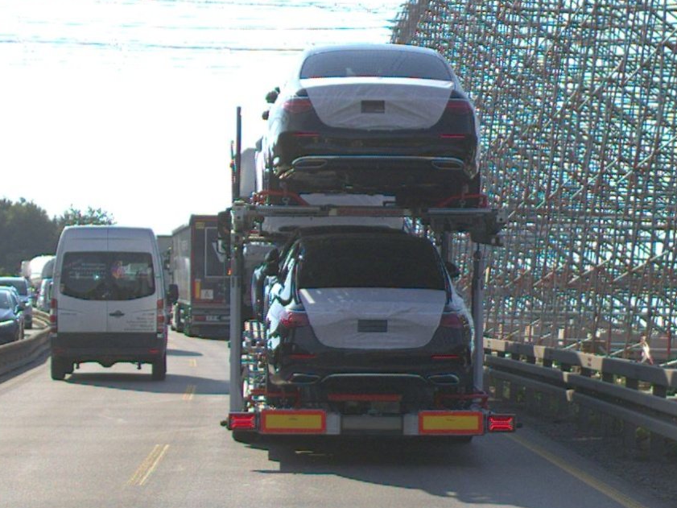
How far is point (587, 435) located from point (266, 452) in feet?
16.0

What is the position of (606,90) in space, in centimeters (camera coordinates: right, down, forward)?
(622, -378, 6402)

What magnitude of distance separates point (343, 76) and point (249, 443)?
4797mm

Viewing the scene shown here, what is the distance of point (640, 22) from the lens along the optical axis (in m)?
64.1

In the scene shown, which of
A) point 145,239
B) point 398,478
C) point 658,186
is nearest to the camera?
point 398,478

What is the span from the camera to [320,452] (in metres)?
26.1

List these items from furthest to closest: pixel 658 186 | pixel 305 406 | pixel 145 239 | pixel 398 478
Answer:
pixel 658 186 > pixel 145 239 > pixel 305 406 > pixel 398 478

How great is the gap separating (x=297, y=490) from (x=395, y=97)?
410cm

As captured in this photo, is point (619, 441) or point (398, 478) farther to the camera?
point (619, 441)

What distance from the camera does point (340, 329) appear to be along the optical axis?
77.5ft

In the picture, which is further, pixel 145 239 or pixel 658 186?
pixel 658 186

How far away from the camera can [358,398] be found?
25.3 m

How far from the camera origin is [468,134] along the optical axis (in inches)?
915

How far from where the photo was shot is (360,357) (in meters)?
25.4

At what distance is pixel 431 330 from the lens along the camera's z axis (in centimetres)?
2363

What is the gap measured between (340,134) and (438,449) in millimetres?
4686

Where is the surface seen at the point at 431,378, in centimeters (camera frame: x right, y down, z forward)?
(80, 106, 2364)

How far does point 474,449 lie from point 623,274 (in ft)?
113

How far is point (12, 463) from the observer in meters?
24.0

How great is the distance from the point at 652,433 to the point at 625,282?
36404mm

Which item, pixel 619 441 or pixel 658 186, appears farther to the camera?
pixel 658 186

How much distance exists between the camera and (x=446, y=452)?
26.3 meters

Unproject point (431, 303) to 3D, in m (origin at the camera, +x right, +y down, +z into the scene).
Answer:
(0.80, 0.42, 23.64)
